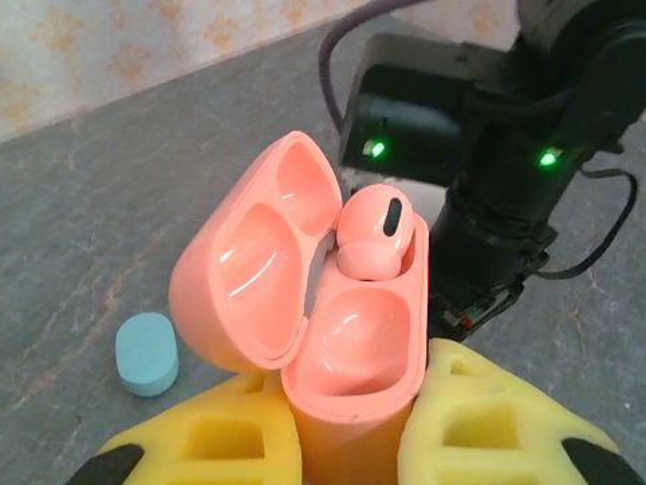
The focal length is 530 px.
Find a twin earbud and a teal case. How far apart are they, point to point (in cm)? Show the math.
Twin earbud: pixel (374, 232), depth ≈ 9.7 cm
Teal case: pixel (146, 353), depth ≈ 36.9 cm
Difference across the image ≈ 18.2 cm
Depth difference = 36.9 - 9.7 = 27.2 cm
Distance = √(difference across the image² + depth difference²) = √(18.2² + 27.2²) = 32.7 cm
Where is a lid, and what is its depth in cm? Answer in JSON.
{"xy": [256, 251], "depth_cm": 8.2}
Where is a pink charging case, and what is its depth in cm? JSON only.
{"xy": [342, 436], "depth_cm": 6.9}
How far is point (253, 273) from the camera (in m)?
0.08
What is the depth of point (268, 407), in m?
0.07
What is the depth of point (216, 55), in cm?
76.2
